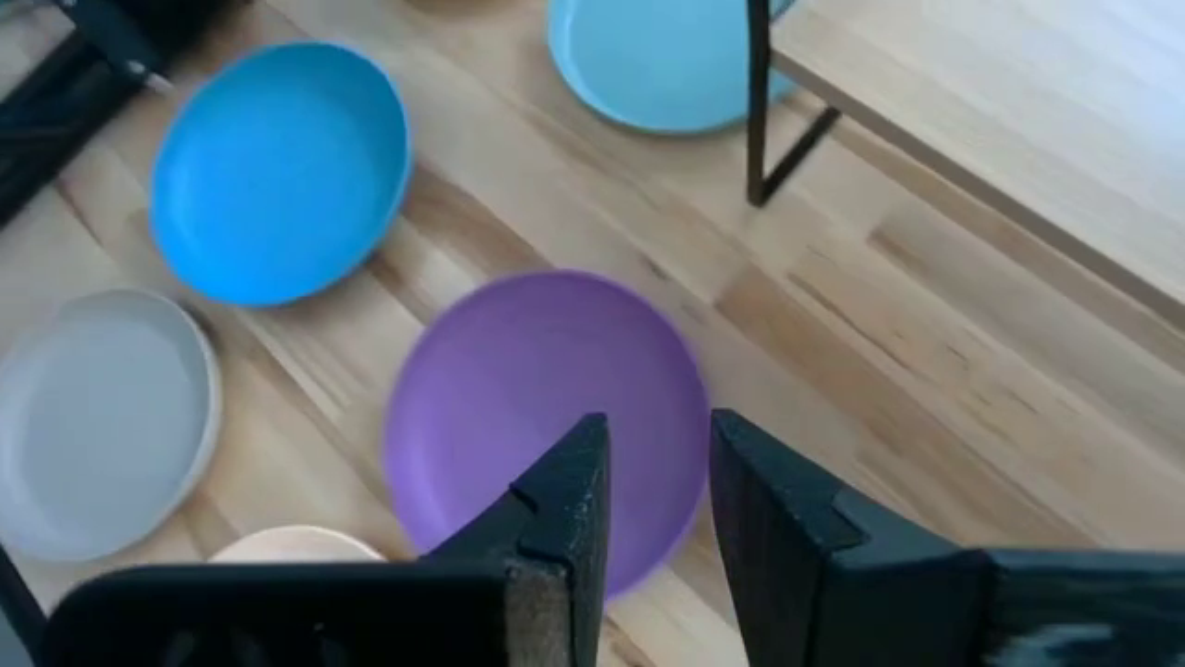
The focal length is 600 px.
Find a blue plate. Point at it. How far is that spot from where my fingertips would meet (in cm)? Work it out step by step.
Where the fingertips would meet: pixel (662, 437), depth ≈ 10.9 cm
Blue plate: pixel (282, 175), depth ≈ 44.2 cm
Ahead = object depth − fingertip depth = 44.2 − 10.9 = 33.3 cm
Right of the fingertips ≈ -24.9 cm
Down from the fingertips ≈ -13.7 cm
Total distance = √(ahead² + right² + down²) = √(33.3² + (-24.9)² + (-13.7)²) = 43.8 cm
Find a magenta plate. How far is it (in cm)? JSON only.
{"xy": [552, 349], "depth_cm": 37.7}
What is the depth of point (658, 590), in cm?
34.4
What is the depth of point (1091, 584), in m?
0.035
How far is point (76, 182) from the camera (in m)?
0.481
